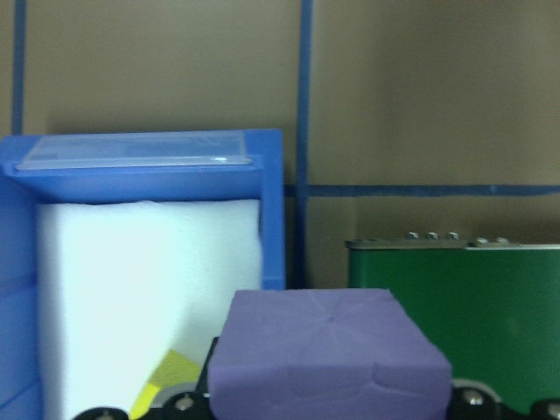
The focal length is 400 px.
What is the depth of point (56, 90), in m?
0.334
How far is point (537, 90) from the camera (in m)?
0.342
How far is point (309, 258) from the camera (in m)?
0.344
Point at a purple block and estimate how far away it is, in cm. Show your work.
Pixel: (278, 372)
Opposite edges: (213, 354), (441, 354)
Size in the image = 441 − 213 = 228 px
Physical size ≈ 6.5 cm
Distance = focal length × physical size / size in the image = 400 × 6.5 / 228 = 11.4 cm
